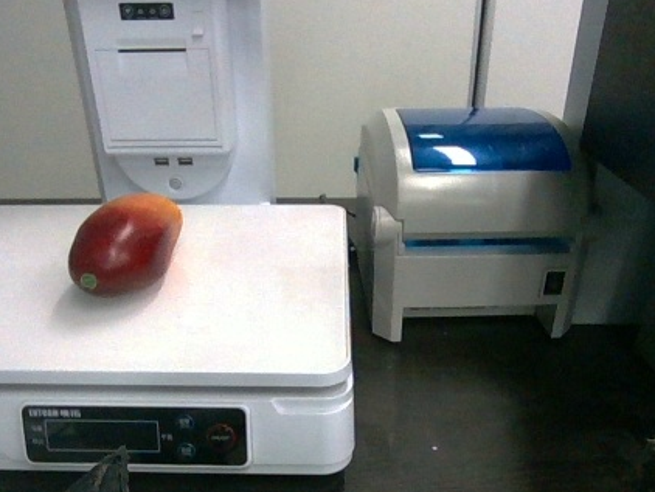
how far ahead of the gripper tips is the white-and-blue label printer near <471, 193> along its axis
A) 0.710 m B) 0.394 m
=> B
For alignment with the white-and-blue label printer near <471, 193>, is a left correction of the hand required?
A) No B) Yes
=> A
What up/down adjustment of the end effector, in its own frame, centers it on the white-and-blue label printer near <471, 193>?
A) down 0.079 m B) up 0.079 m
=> A
